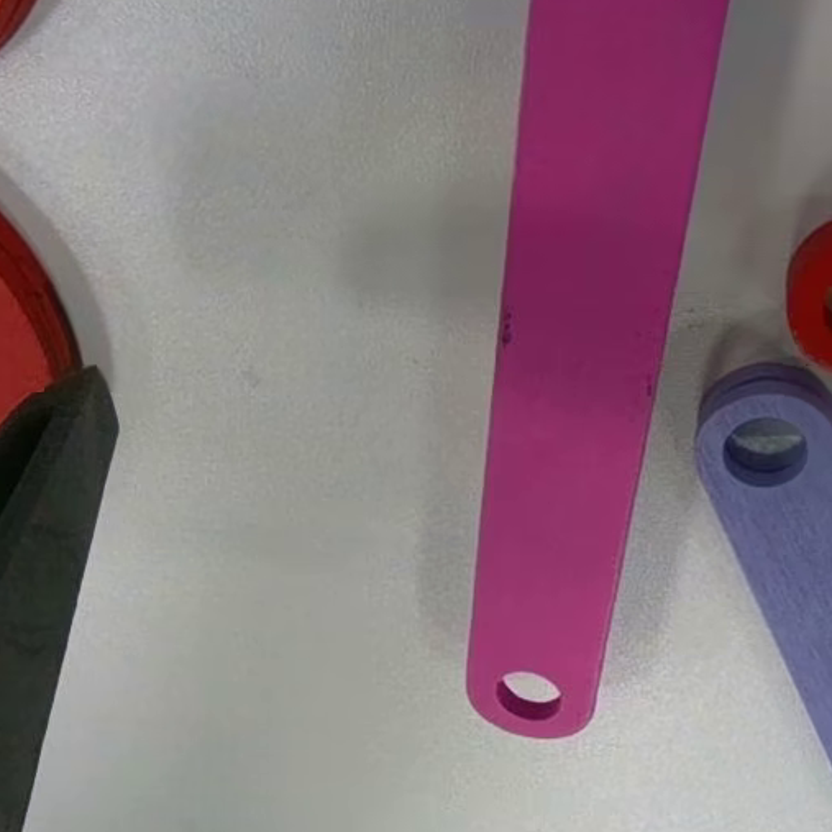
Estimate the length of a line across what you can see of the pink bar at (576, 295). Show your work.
Actual size ≈ 2.0 cm
Endpoints: (502, 288), (672, 305)
Size in the image = √((672 - 502)² + (305 - 288)²) = 171 px
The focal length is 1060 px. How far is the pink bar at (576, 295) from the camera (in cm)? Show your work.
Distance = focal length · actual size / size in the image = 1060 · 2.0 / 171 = 12.4 cm
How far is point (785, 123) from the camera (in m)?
0.12
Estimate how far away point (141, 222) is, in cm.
14.6
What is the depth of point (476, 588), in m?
0.15
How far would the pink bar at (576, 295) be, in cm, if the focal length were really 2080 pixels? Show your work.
Distance = focal length · actual size / size in the image = 2080 · 2.0 / 171 = 24.3 cm
